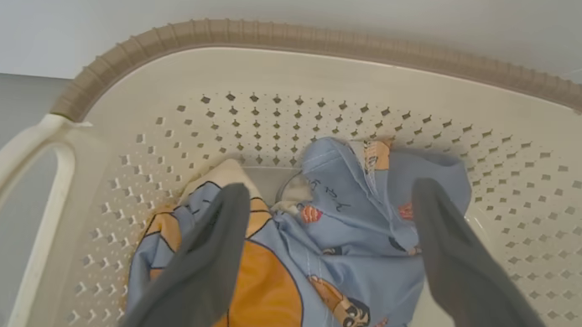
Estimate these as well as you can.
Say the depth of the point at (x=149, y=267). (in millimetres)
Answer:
255
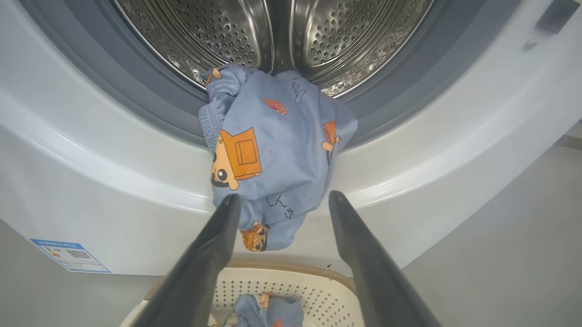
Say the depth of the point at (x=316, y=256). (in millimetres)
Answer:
341
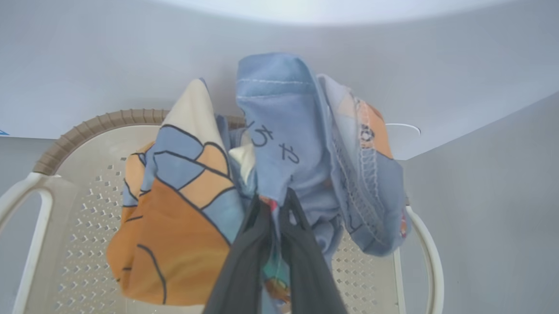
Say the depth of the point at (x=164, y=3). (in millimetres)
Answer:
117
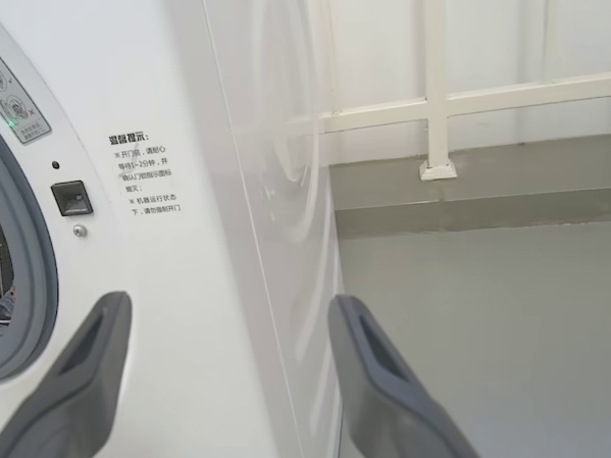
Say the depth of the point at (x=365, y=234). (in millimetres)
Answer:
1048
